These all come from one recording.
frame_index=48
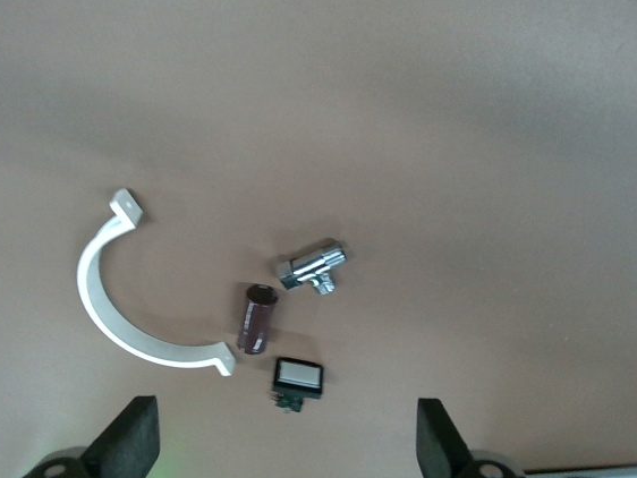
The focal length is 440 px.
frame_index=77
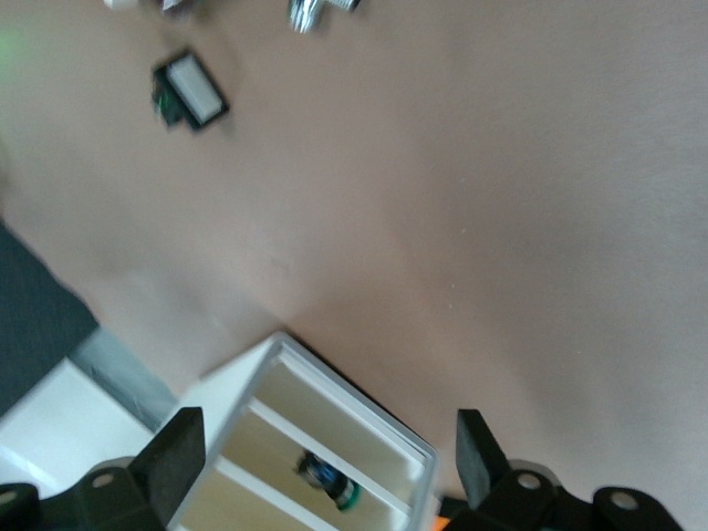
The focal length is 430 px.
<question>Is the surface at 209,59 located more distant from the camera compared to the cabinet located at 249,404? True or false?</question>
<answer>false</answer>
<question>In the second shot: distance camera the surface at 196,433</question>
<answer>From where the picture was taken, the surface at 196,433 is about 143 millimeters away.</answer>
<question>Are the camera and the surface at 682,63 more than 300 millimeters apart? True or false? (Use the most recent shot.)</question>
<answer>false</answer>
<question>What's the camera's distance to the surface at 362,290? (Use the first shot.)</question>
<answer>In camera coordinates, the surface at 362,290 has a depth of 404 millimeters.</answer>
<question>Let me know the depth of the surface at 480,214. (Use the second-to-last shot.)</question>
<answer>Seen from the camera, the surface at 480,214 lies at a depth of 367 millimeters.</answer>
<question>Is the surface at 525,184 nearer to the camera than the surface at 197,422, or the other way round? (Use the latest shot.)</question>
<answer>When the surface at 197,422 and the surface at 525,184 are compared by distance to the camera, the closer is the surface at 197,422.</answer>
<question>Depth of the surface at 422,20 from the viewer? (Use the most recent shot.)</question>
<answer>The distance from the camera to the surface at 422,20 comes out to 234 millimeters.</answer>
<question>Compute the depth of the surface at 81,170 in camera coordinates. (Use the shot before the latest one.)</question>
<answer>The depth of the surface at 81,170 is 353 millimeters.</answer>
